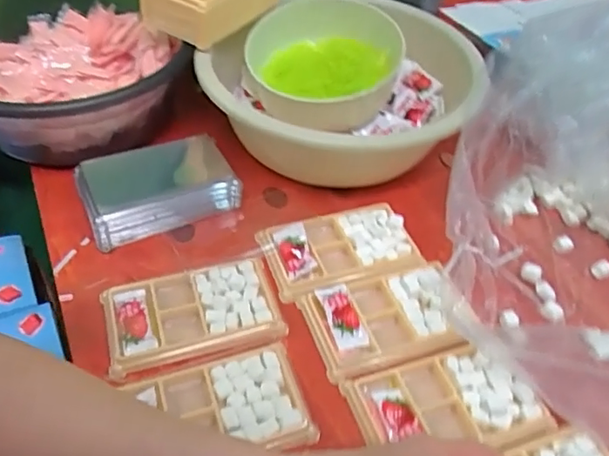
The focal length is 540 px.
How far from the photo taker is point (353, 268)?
47.9 centimetres

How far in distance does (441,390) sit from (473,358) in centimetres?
4.0

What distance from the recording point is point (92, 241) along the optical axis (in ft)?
1.598

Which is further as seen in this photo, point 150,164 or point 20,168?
point 20,168

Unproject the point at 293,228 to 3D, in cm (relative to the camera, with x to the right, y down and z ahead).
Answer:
(-1.1, 0.0, 49.3)

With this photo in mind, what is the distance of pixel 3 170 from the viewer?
4.881 feet

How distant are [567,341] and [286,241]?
9.46 inches

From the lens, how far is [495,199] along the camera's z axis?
53.3cm

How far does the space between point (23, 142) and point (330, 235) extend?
0.309 metres

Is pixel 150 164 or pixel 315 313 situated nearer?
pixel 315 313

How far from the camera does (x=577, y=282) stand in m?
0.501

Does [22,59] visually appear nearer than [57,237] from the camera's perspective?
No

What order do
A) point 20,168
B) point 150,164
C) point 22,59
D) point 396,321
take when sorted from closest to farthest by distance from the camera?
point 396,321 → point 150,164 → point 22,59 → point 20,168

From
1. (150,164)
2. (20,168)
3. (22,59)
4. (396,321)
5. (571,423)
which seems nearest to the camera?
(571,423)

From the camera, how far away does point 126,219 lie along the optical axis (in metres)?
0.488

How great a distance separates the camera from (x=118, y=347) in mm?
407

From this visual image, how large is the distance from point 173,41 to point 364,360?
374 mm

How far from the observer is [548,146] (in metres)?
0.489

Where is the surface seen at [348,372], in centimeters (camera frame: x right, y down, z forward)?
(3.3, 10.9, 41.2)

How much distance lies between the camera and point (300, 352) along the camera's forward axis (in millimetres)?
426

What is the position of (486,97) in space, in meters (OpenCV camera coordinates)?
(0.172, -0.124, 0.522)

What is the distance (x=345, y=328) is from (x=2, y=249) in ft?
2.028
